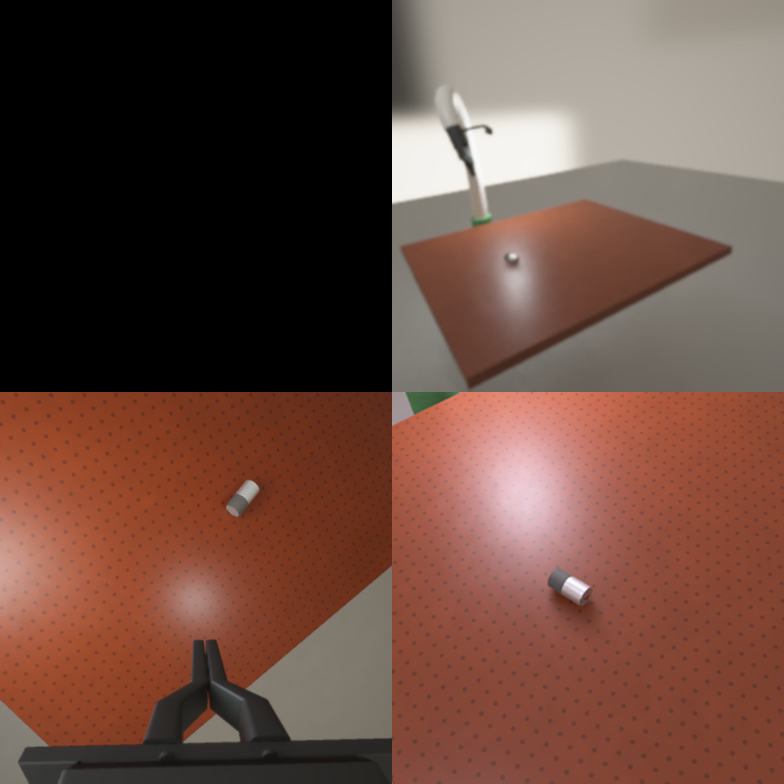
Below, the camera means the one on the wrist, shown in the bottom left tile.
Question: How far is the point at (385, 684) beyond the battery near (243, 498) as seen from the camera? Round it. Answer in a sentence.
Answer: The point at (385, 684) sits deeper in the scene than the battery near (243, 498), by 121 cm.

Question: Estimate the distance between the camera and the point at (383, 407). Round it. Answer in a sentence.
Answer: In camera coordinates, the point at (383, 407) has a depth of 50 cm.

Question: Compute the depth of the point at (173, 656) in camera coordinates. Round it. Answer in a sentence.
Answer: The camera is separated from the point at (173, 656) by 44 cm.

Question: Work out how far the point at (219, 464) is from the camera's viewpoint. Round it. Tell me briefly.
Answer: The point at (219, 464) sits 42 cm from the camera.

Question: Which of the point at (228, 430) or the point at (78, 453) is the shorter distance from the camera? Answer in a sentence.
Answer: When the point at (228, 430) and the point at (78, 453) are compared by distance to the camera, the closer is the point at (78, 453).

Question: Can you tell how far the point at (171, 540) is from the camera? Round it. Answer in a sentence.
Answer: The camera sees the point at (171, 540) at a depth of 41 cm.

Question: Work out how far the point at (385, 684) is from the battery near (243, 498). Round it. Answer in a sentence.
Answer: The distance from the point at (385, 684) to the battery near (243, 498) is 172 cm.

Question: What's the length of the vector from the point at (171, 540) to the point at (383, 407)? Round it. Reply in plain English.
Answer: Straight-line distance, the point at (171, 540) to the point at (383, 407): 45 cm.

